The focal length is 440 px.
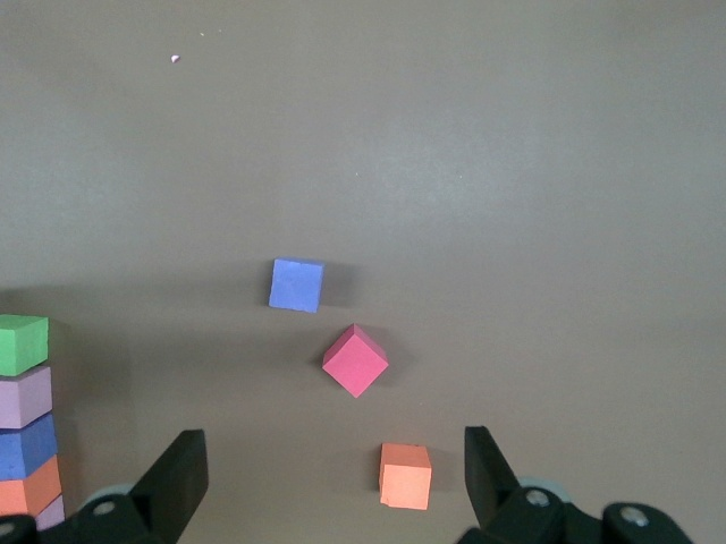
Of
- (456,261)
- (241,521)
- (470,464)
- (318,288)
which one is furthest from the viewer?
(241,521)

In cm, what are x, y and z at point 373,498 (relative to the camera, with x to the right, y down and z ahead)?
(1.2, 32.4, 63.0)

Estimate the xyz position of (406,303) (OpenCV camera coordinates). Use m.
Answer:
(0.055, 0.040, 0.595)

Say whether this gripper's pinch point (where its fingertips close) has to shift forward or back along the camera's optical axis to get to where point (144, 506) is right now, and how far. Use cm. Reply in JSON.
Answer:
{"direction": "back", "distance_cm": 5.2}

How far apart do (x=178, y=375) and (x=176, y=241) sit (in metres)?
0.184

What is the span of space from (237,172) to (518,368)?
1.524ft

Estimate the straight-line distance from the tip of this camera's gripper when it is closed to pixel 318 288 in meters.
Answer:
0.374

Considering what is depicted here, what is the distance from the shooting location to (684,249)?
0.594 meters

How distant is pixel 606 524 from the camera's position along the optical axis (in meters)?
0.099

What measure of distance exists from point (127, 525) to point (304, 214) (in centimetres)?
50.1

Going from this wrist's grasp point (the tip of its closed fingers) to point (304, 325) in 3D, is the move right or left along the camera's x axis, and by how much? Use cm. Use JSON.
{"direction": "left", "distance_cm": 7.2}

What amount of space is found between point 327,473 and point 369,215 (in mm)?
369

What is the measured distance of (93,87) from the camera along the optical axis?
0.553 meters

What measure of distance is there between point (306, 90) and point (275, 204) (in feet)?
0.497

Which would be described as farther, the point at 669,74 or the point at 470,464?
the point at 669,74

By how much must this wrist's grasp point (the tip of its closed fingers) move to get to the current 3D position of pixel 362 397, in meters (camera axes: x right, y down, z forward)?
(0.006, 0.112, 0.447)

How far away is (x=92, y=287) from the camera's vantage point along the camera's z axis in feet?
1.916

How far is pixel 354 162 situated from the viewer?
0.571 m

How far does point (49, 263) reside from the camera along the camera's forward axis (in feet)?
1.899

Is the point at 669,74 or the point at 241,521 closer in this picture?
the point at 669,74

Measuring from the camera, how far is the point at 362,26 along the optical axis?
0.551m

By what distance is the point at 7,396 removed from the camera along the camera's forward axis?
1.760 feet

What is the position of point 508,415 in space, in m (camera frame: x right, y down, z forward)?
(0.202, 0.201, 0.619)

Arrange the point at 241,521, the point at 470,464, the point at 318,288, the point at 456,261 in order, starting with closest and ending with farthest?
the point at 470,464 < the point at 318,288 < the point at 456,261 < the point at 241,521

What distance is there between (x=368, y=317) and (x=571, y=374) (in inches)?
11.70

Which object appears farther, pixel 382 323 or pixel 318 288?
pixel 382 323

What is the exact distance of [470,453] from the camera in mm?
143
